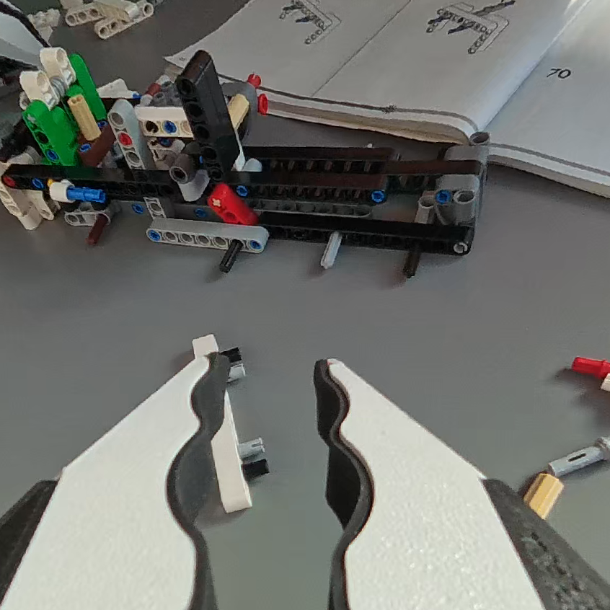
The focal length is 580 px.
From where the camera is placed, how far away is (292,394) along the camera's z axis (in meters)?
0.20

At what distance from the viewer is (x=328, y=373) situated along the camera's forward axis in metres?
0.13

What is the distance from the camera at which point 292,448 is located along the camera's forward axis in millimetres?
186

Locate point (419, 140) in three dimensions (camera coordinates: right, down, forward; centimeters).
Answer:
(4.8, -6.6, 27.4)

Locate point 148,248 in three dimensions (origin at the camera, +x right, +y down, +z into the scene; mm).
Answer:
(-70, -21, 265)

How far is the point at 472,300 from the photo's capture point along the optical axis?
216 millimetres

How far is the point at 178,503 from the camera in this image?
8.5 cm

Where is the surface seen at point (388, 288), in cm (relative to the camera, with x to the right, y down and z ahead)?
(3.1, -0.3, 22.7)

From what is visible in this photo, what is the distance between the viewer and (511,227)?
0.779 feet

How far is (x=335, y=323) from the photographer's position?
0.22 meters

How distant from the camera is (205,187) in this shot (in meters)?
0.24

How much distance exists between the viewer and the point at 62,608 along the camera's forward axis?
0.214ft
